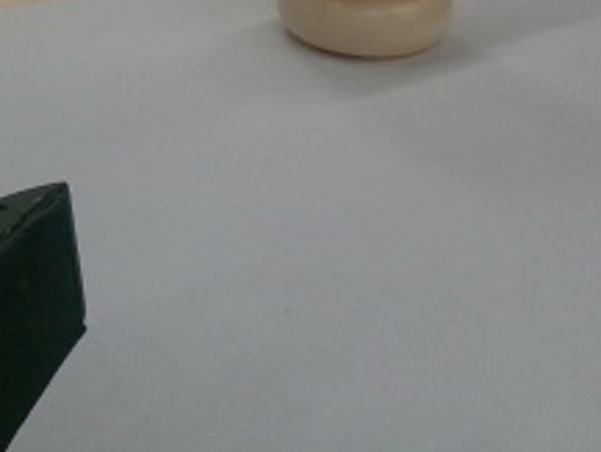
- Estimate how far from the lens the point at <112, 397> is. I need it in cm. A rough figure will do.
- Relative to the camera, the point at <112, 397> sits at a depth of 16 centimeters.
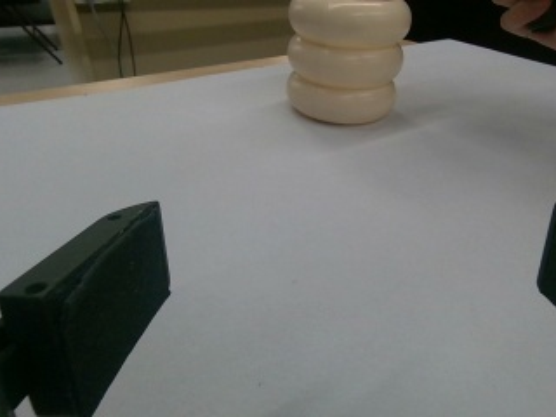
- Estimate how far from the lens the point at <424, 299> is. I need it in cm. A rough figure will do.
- Relative to the camera, the point at <424, 299> sits at a depth of 17 centimeters.
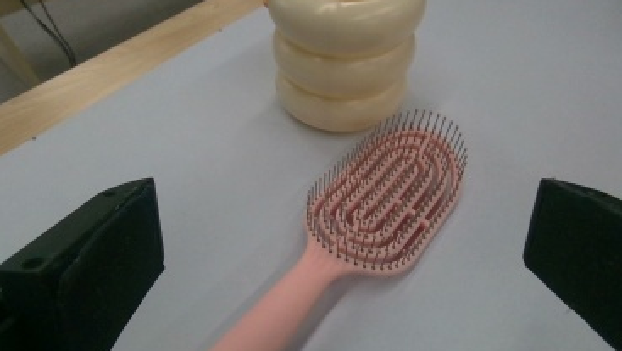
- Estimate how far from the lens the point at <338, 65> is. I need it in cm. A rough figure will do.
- Relative to the camera, the point at <338, 65> sits at a depth of 25 centimeters.
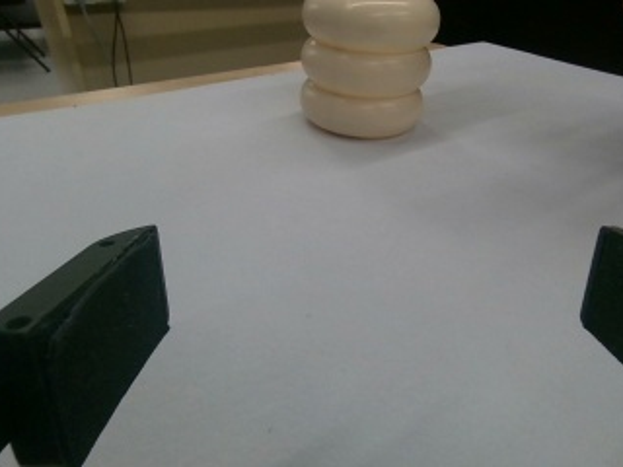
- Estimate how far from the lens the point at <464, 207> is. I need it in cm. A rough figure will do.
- Relative to the camera, the point at <464, 207> sits at a depth of 26 centimeters.
